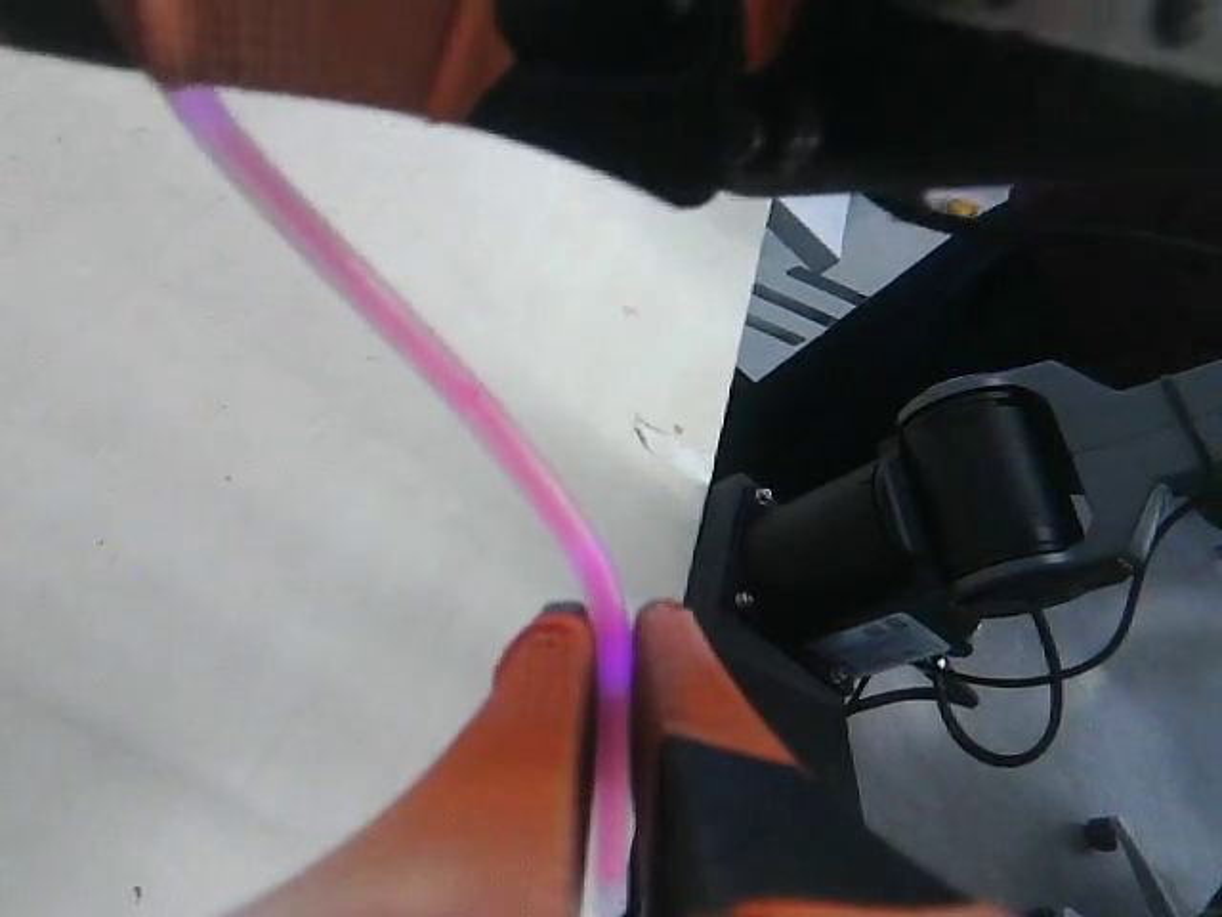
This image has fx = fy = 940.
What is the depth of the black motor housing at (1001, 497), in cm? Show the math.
Real size ≈ 7.2 cm
Opposite edges: (967, 394), (1022, 559)
Apparent size = √((1022 − 967)² + (559 − 394)²) = 174 px
Depth = focal length × real size / apparent size = 940 × 7.2 / 174 = 38.9 cm
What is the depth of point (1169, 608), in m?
3.236
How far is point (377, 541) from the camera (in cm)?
38.6
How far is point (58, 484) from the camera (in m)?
0.320
